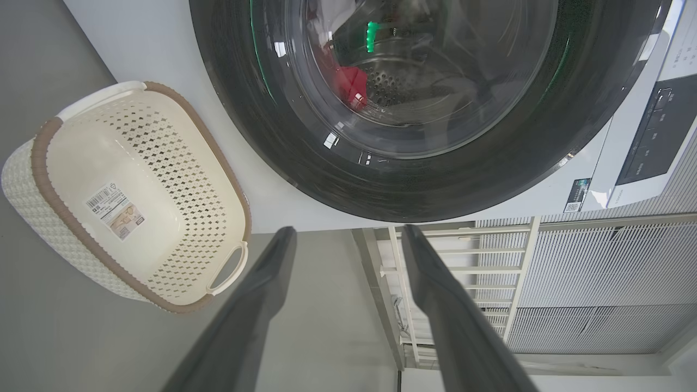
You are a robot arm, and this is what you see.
If I'm looking through this camera, how far away is point (435, 179)? Report lengths in mm. No need to be exact. about 394 millimetres
Depth estimate for point (279, 137), please. Report lengths in mm. No need to be exact. about 383 millimetres
Along the viewing direction, how far away is point (346, 249)? Report lengths in mm. No need to be exact. about 1599 millimetres
between point (346, 304) and point (257, 188) which is further from camera point (346, 304)
How far from the camera would you say point (620, 140) is? Report lengths in mm. No need to be exact. about 351 millimetres
